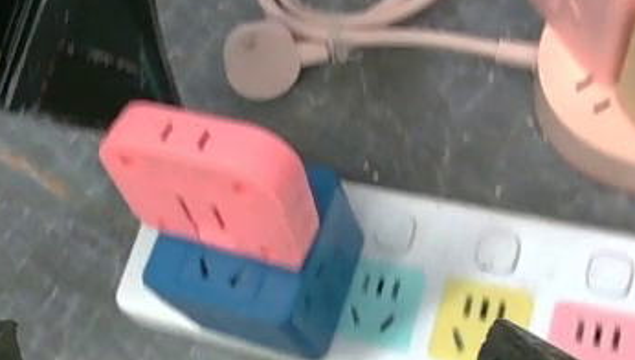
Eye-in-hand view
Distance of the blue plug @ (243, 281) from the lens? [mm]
271
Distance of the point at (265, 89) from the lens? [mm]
395
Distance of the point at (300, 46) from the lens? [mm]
392
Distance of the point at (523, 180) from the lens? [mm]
361
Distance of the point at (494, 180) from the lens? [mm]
364
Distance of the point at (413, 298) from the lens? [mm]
317
